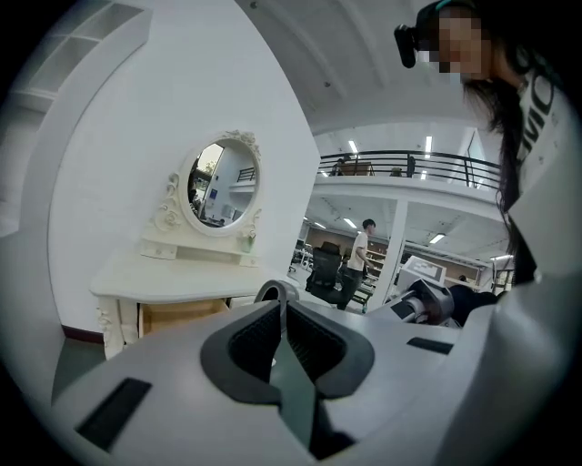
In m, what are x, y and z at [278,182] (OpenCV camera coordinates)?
(-0.073, -0.417, 1.082)

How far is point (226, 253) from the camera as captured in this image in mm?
792

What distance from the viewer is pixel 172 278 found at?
16.20 inches

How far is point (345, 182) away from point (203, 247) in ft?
10.983

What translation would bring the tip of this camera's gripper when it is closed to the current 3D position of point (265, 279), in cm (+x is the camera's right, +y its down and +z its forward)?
(-13.7, 21.4, 64.9)

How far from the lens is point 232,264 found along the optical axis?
816mm

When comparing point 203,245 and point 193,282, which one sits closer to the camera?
point 193,282

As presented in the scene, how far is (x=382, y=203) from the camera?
2.913m

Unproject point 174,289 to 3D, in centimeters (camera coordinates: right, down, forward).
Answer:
(-37.7, 18.8, 36.1)

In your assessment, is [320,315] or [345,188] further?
[345,188]

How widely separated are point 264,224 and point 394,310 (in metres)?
1.004

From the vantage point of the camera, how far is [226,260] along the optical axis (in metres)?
0.805

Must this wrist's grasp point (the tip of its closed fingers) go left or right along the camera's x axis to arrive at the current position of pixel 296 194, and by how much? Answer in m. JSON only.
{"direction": "right", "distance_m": 0.072}

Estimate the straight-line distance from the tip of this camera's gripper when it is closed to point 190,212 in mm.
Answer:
775

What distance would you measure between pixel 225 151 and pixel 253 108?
39.0cm

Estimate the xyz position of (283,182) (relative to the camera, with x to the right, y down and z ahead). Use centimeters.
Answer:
(-3.7, -43.2, 112.2)

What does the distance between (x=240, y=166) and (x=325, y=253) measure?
1.745m

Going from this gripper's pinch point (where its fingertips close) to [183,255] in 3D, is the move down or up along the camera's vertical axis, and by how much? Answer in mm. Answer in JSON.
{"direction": "down", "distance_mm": 58}

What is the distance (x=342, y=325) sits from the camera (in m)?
0.063

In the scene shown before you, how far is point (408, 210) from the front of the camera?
96.51 inches

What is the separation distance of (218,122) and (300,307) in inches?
38.73

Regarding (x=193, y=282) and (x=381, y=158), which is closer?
(x=193, y=282)

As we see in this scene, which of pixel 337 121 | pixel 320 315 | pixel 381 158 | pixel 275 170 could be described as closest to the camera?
pixel 320 315

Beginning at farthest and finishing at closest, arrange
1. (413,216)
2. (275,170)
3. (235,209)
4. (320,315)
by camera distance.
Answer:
(413,216), (275,170), (235,209), (320,315)

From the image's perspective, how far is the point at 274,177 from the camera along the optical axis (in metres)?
1.029

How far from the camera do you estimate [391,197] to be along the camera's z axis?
93.81 inches

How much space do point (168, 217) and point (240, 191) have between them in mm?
476
